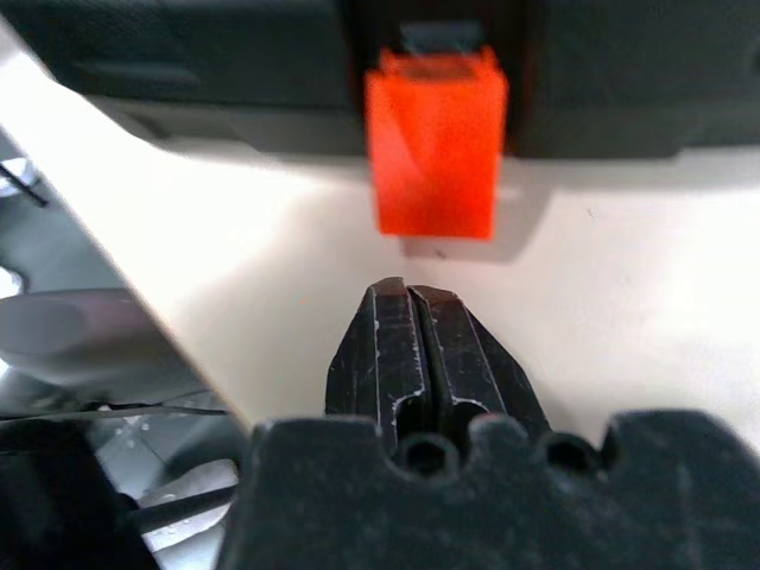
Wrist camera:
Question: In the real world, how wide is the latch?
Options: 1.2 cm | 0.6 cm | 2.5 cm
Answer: 2.5 cm

